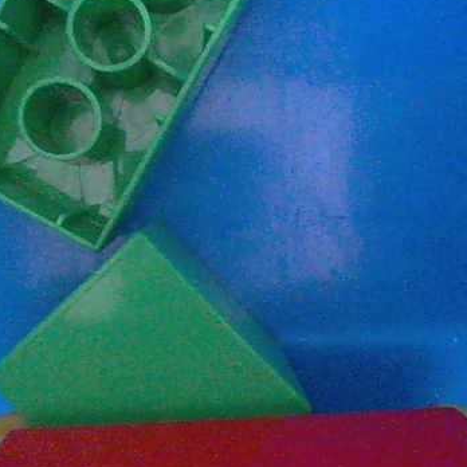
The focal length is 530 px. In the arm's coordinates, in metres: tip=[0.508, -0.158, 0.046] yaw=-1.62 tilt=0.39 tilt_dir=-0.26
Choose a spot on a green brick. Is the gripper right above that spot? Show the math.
Green brick: at (148, 344)
Where the gripper would land: (244, 436)
Gap right in the picture: about -0.015 m
Gap up in the picture: about 0.020 m
Picture right, in the arm's axes = (cos(yaw), sin(yaw)) = (cos(-1.62), sin(-1.62)) = (-0.049, -0.999)
Picture up, in the arm's axes = (-sin(yaw), cos(yaw)) = (0.999, -0.049)
Move = gap right * picture right + gap up * picture up = -0.015 * (-0.049, -0.999) + 0.020 * (0.999, -0.049) = (0.021, 0.014) m
New position = tip + move = (0.508, -0.158) + (0.021, 0.014) = (0.529, -0.144) m
Length of the move = sqrt(0.021^2 + 0.014^2) = 0.025 m
Lined up (within 0.02 m)? 0.025 >= 0.02, so no
